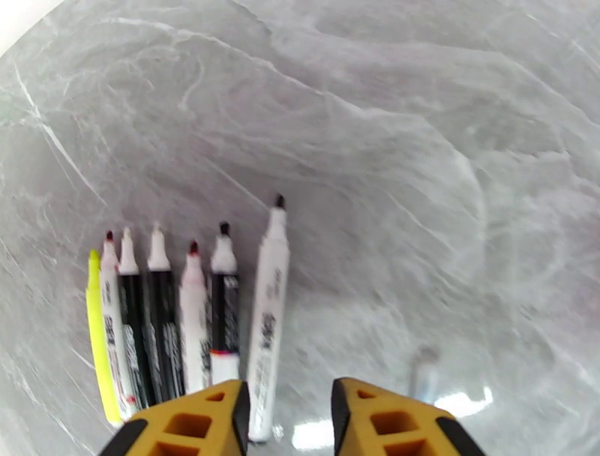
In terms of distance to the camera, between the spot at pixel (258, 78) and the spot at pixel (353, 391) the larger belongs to the spot at pixel (258, 78).
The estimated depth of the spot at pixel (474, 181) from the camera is 0.16 meters.
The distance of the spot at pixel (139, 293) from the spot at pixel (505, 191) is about 0.23 meters.
